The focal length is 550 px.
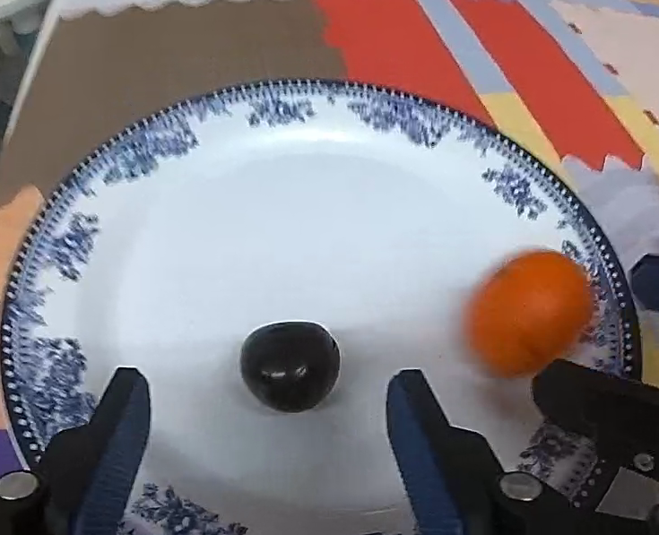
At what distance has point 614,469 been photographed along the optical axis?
142 mm

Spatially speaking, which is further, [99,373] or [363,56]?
[363,56]

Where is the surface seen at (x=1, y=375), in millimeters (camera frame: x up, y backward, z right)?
(-34, -144, -99)

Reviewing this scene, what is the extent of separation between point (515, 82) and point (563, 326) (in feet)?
0.589

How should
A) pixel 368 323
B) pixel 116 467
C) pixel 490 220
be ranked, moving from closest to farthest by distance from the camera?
pixel 116 467, pixel 368 323, pixel 490 220

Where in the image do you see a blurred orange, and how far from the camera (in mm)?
(528, 311), 158 mm

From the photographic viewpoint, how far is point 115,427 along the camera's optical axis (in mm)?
92

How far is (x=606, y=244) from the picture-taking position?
197 millimetres

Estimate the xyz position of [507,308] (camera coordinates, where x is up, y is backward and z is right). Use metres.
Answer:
(-0.013, -0.161, 0.054)

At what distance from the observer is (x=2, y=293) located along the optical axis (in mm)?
162

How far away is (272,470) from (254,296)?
0.200ft

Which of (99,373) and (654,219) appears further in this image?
(654,219)

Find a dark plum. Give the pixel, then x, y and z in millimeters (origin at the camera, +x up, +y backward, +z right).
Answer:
(288, 366), at (-27, -147, -11)

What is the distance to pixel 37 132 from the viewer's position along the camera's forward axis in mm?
230

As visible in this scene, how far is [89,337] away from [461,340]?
12.3 cm

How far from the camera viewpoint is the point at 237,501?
0.141 metres

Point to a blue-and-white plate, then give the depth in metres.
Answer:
[186, 205], 0.205 metres

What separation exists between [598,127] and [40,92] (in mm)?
300

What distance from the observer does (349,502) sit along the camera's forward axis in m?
0.145

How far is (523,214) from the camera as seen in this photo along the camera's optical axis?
211 millimetres
